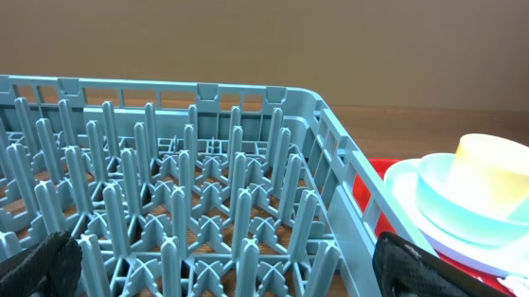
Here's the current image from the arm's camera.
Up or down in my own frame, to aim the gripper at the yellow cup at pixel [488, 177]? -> To aim directly at the yellow cup at pixel [488, 177], the end effector must shift, in its own frame, down.
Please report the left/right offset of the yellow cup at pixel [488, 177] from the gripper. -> Measured sideways from the fingers, the position of the yellow cup at pixel [488, 177] is 25.7cm to the right.
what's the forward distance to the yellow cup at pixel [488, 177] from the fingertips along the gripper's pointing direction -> The axial distance from the jaws to the yellow cup at pixel [488, 177] is 18.1cm.
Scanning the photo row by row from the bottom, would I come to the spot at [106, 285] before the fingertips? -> Yes.
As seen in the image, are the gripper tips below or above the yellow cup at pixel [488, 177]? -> In the image, the gripper tips are below the yellow cup at pixel [488, 177].
